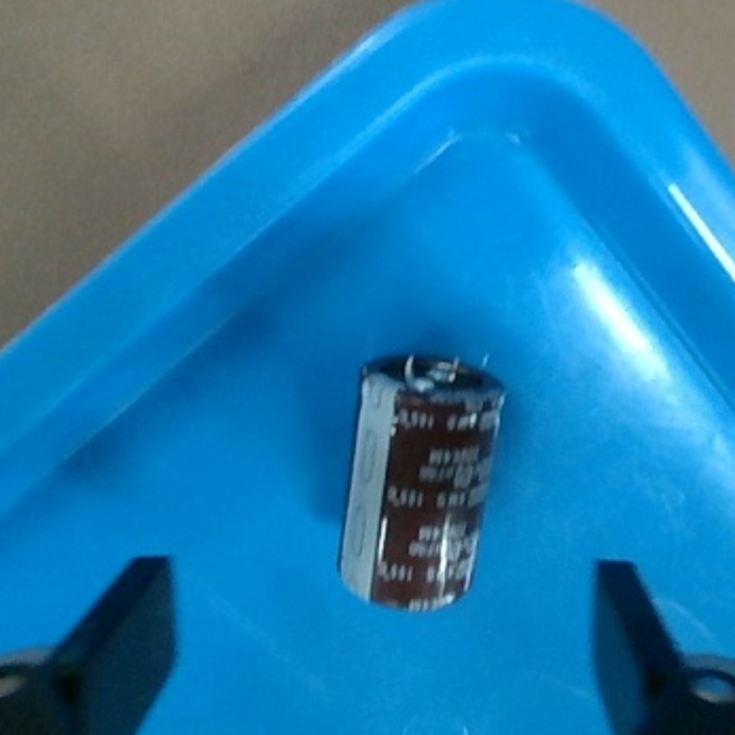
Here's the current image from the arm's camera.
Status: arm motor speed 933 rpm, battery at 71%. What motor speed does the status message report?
933 rpm
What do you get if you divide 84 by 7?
12
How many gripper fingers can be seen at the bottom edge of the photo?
Two
Distance, please: fingertips to the dark brown cylindrical electrolytic capacitor @ column 422, row 481. In cm, please. Number only.
3.0
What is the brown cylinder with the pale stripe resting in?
A blue plastic tray
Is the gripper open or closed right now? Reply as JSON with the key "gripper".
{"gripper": "open"}
